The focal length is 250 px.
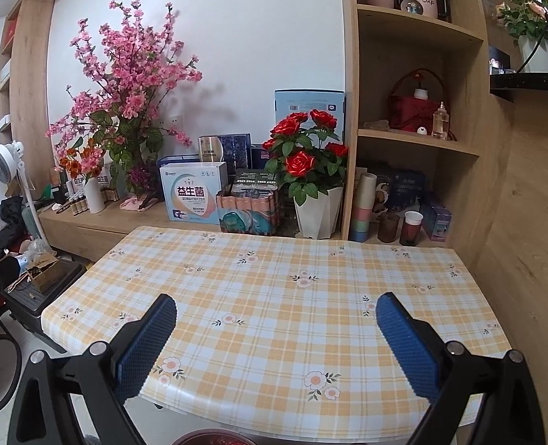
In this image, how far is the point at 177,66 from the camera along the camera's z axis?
0.834m

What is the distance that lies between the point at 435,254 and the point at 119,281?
0.978 m

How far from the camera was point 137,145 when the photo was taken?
1078 millimetres

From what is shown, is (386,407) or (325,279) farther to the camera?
(325,279)

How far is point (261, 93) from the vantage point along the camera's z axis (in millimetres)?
982

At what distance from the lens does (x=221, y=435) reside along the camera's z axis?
1.431ft

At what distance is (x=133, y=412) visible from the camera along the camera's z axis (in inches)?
24.72

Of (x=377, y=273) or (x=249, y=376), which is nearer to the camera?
(x=249, y=376)

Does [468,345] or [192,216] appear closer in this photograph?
[468,345]

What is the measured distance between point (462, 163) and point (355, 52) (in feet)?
1.692

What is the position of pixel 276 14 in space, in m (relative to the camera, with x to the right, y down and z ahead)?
(0.005, -0.896, 0.797)

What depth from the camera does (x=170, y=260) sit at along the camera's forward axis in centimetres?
70.8

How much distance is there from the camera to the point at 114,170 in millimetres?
1115

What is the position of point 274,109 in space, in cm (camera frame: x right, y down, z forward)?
(0.1, -48.9, 100.2)

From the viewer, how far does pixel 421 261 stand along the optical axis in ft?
2.192

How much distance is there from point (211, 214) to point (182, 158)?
0.361 metres

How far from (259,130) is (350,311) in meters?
0.844

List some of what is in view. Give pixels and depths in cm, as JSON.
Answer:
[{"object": "table", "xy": [276, 291], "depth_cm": 58.6}]
